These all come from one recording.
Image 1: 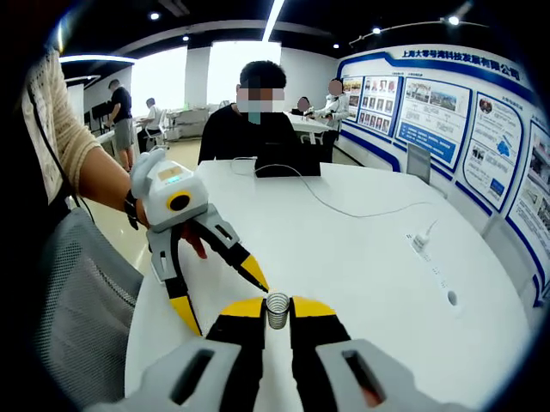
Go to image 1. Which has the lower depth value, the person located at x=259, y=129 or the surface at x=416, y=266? the surface at x=416, y=266
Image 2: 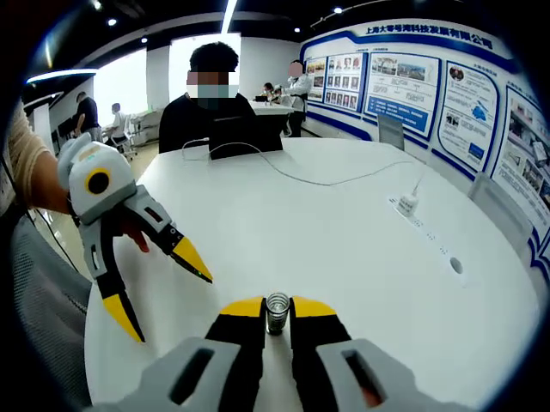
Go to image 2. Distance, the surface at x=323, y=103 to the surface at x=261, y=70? 178.8 centimeters
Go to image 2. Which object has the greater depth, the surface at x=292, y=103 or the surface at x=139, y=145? the surface at x=139, y=145
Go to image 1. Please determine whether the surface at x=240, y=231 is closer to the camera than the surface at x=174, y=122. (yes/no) yes
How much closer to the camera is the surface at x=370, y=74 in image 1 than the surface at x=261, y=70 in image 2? 98.5 centimeters
